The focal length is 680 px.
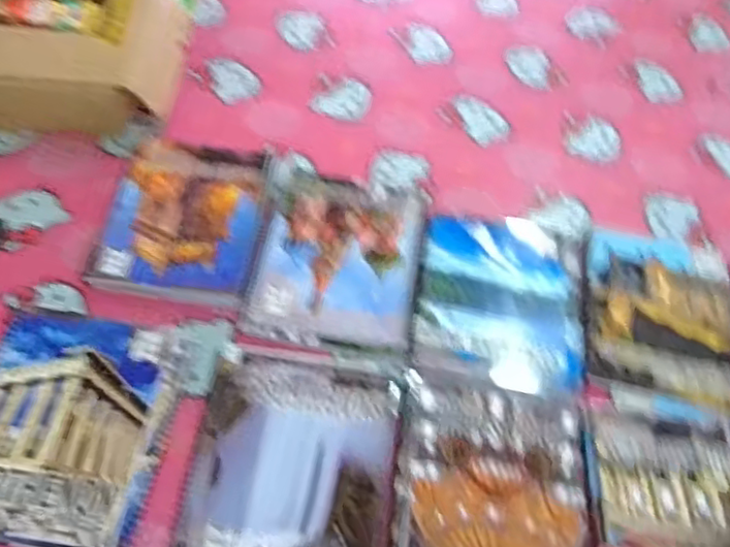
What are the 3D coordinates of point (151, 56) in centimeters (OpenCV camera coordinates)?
(-25.6, -25.9, 79.8)

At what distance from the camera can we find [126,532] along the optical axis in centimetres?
52.2

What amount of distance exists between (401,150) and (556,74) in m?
0.272

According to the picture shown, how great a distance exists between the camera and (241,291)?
65.5cm

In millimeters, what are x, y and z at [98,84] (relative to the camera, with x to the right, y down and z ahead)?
(-304, -216, 760)

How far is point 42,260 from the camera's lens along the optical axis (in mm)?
665

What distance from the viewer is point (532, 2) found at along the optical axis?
1019 millimetres

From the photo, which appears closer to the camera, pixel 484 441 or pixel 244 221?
pixel 484 441

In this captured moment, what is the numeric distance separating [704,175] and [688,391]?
1.066 ft

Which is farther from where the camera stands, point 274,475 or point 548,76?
point 548,76

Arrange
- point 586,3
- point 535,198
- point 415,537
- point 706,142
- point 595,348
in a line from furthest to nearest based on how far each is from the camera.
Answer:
point 586,3, point 706,142, point 535,198, point 595,348, point 415,537

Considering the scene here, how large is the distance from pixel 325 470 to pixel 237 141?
402 mm

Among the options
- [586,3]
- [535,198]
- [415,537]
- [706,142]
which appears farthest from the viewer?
[586,3]

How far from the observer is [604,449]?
604 mm

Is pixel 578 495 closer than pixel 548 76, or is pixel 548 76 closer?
pixel 578 495

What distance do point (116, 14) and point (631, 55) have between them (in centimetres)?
69.2

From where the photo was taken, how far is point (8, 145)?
0.753 metres

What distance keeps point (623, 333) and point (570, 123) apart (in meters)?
0.314

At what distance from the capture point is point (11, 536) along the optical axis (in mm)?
505

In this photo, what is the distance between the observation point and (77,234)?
0.693 metres

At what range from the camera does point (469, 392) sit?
622 mm

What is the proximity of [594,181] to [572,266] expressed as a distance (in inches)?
5.80

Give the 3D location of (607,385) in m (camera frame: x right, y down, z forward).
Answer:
(0.227, 0.105, 0.643)
